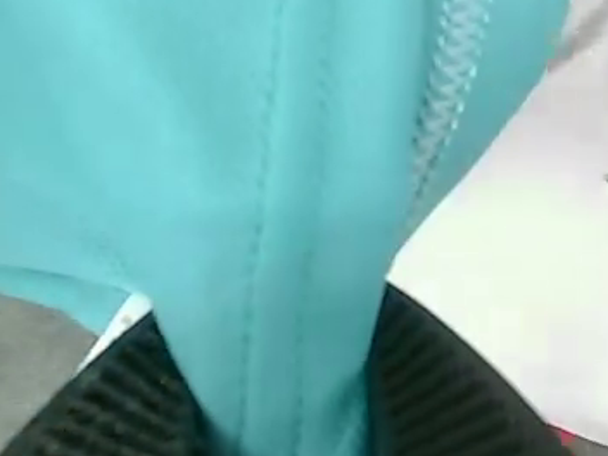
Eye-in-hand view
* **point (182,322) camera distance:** 11.2 cm
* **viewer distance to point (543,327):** 23.8 cm
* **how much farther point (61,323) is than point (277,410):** 16.1 cm
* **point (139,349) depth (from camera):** 11.1 cm
